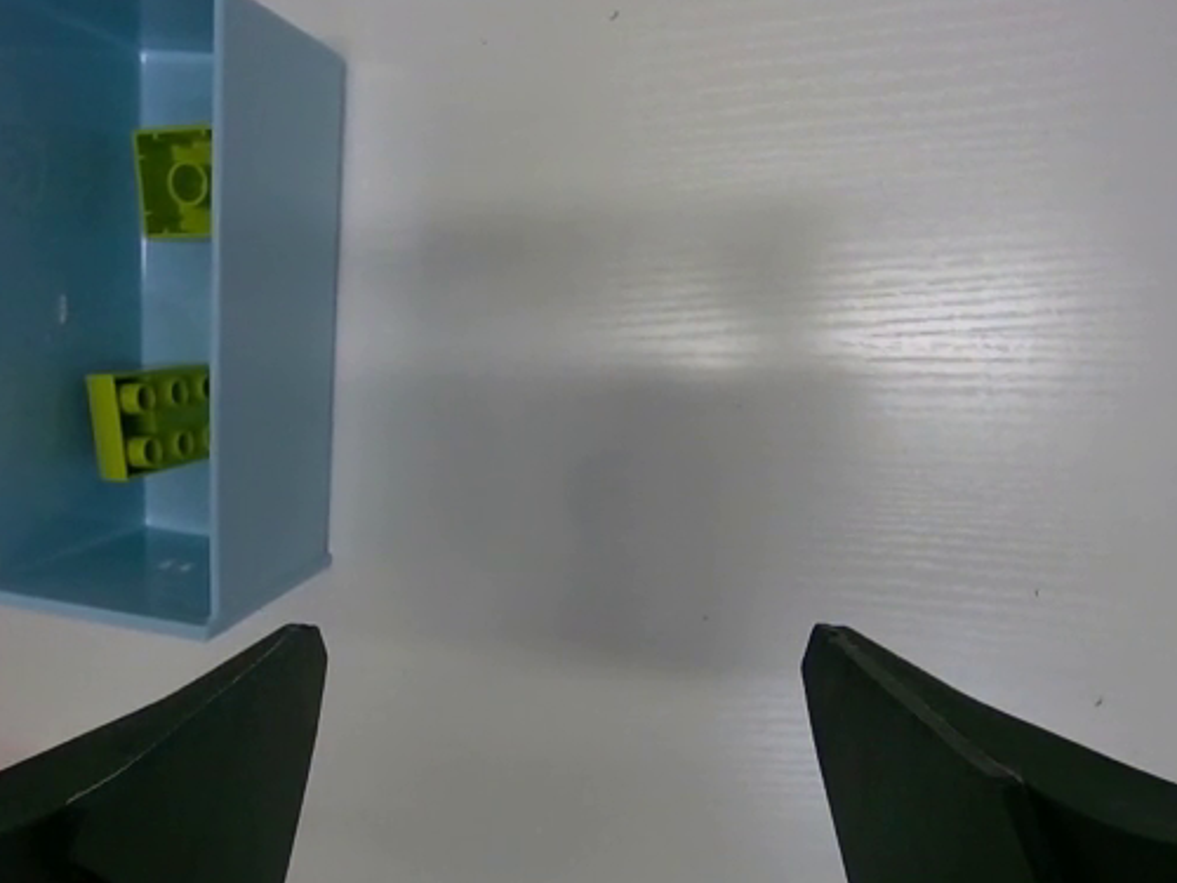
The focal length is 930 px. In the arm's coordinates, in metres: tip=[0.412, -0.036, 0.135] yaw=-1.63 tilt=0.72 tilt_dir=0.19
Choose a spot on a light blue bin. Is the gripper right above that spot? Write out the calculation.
Light blue bin: pixel (78, 60)
Going straight down, the gripper lands at: (666, 502)
Offset right in the image ≈ -0.169 m
Offset up in the image ≈ 0.131 m
Image right, in the arm's axes = (cos(yaw), sin(yaw)) = (cos(-1.63), sin(-1.63)) = (-0.059, -0.998)
Image up, in the arm's axes = (-sin(yaw), cos(yaw)) = (0.998, -0.059)
Move = offset right × image right + offset up × image up = -0.169 × (-0.059, -0.998) + 0.131 × (0.998, -0.059) = (0.141, 0.161) m
Target = tip + move = (0.412, -0.036) + (0.141, 0.161) = (0.553, 0.125) m
Distance to move = √(0.141² + 0.161²) = 0.214 m
Lined up (within 0.02 m)? 0.214 ≥ 0.02, so no
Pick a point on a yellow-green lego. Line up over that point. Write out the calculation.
Yellow-green lego: pixel (151, 415)
Going straight down, the gripper lands at: (666, 502)
Offset right in the image ≈ -0.153 m
Offset up in the image ≈ 0.028 m
Image right, in the arm's axes = (cos(yaw), sin(yaw)) = (cos(-1.63), sin(-1.63)) = (-0.059, -0.998)
Image up, in the arm's axes = (-sin(yaw), cos(yaw)) = (0.998, -0.059)
Move = offset right × image right + offset up × image up = -0.153 × (-0.059, -0.998) + 0.028 × (0.998, -0.059) = (0.037, 0.151) m
Target = tip + move = (0.412, -0.036) + (0.037, 0.151) = (0.449, 0.115) m
Distance to move = √(0.037² + 0.151²) = 0.155 m
Already lined up (within 0.02 m)? 0.155 ≥ 0.02, so no
